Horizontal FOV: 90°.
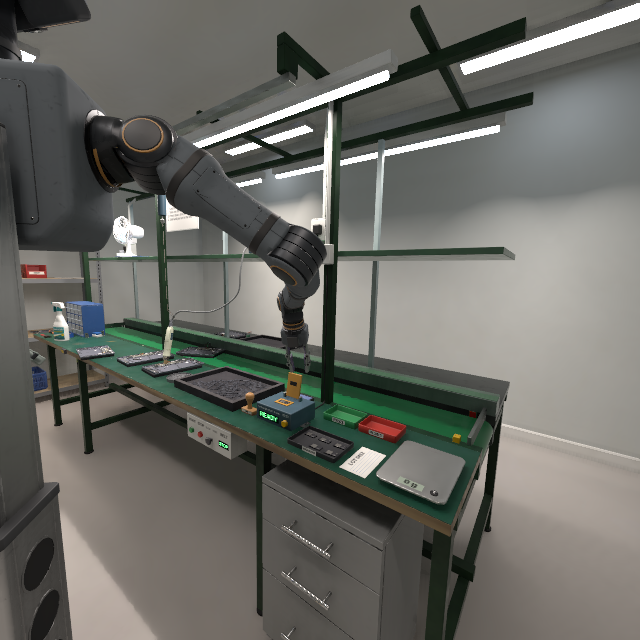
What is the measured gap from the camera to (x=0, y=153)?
0.39 m

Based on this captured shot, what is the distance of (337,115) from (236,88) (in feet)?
6.37

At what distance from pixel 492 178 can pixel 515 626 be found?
262.8cm

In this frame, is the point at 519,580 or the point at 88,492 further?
the point at 88,492

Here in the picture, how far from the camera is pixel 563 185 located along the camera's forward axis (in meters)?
2.19

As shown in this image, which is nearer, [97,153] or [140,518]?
[97,153]

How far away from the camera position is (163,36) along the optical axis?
1963mm

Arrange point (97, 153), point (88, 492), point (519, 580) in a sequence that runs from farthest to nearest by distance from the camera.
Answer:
point (88, 492) → point (519, 580) → point (97, 153)

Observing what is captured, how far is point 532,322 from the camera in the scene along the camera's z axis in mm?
2379

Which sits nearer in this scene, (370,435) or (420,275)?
(370,435)

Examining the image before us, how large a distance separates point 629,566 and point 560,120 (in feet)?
8.52

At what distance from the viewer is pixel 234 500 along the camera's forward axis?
176.9 centimetres

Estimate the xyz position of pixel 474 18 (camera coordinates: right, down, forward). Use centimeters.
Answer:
(86.5, -168.7, 177.1)

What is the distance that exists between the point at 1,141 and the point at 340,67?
2.45 meters

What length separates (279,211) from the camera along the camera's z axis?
3.74 metres

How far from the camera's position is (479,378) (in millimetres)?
1604

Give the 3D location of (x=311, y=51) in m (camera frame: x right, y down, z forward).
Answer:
(-0.055, -1.752, 2.064)

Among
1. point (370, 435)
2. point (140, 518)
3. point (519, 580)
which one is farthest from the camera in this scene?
point (140, 518)

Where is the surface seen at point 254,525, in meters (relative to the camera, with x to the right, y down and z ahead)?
(-0.331, 1.038, 1.598)

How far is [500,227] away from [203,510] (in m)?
2.76

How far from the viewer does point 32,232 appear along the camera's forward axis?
0.45 m

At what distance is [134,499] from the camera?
5.770 ft

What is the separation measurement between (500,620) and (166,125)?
1836mm
